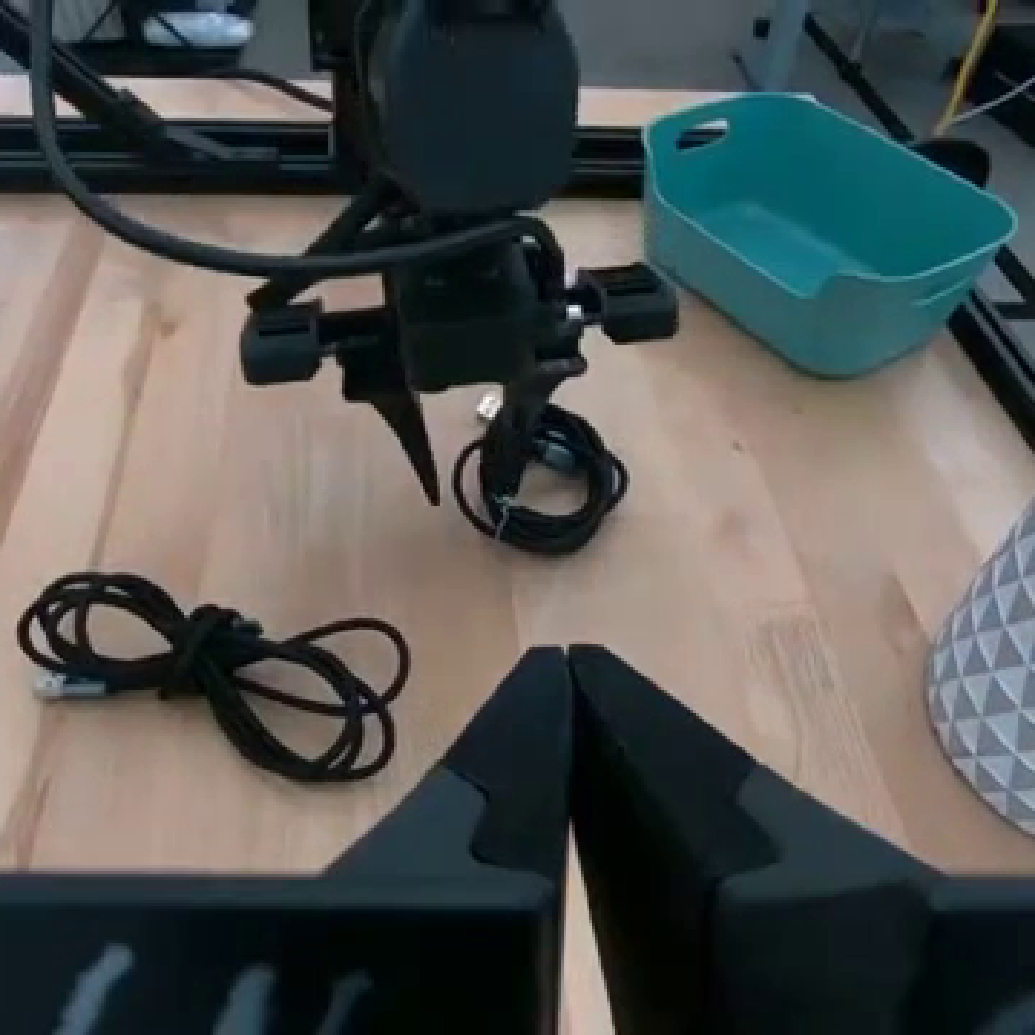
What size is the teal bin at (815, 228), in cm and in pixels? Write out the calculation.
Actual span ≈ 20.7 cm
Edge pixels: (647, 148), (951, 311)
Span in the image = sqrt((951 - 647)^2 + (311 - 148)^2) = 345 px
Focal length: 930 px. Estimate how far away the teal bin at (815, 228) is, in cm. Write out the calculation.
Depth = focal length * actual span / span in the image = 930 * 20.7 / 345 = 55.8 cm
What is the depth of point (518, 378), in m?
0.34
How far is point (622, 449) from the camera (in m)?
0.48
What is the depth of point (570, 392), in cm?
50.8
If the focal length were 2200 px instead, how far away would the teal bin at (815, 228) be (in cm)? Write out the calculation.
Depth = focal length * actual span / span in the image = 2200 * 20.7 / 345 = 132.0 cm
